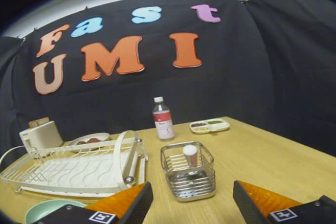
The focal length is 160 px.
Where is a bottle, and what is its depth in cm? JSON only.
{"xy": [163, 120], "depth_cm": 54.3}
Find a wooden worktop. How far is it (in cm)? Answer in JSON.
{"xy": [285, 168], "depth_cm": 30.6}
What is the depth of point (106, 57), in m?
0.67
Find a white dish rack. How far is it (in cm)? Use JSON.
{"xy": [75, 170], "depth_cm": 37.1}
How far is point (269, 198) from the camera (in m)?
0.10
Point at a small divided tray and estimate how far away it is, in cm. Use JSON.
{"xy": [210, 125], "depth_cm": 65.2}
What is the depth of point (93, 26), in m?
0.59
